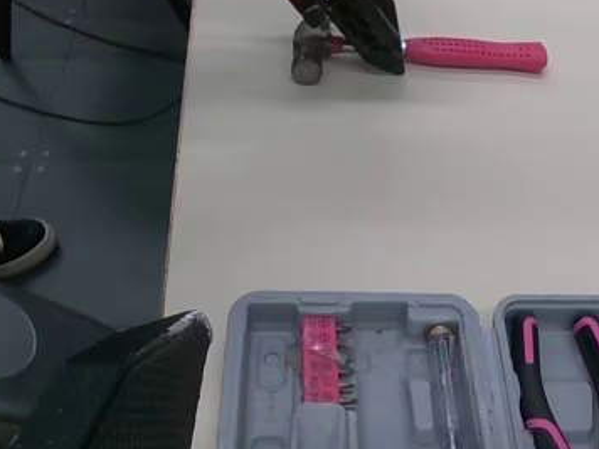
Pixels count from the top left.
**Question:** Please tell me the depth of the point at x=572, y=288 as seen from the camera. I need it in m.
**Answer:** 0.341m

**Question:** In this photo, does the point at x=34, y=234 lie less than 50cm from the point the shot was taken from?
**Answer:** no

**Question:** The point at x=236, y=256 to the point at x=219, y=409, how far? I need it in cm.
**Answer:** 10.1cm

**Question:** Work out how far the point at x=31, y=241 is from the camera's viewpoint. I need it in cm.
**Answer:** 121.9cm

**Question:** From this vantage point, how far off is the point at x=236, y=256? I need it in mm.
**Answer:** 357mm

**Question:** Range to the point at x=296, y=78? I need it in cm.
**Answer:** 44.9cm

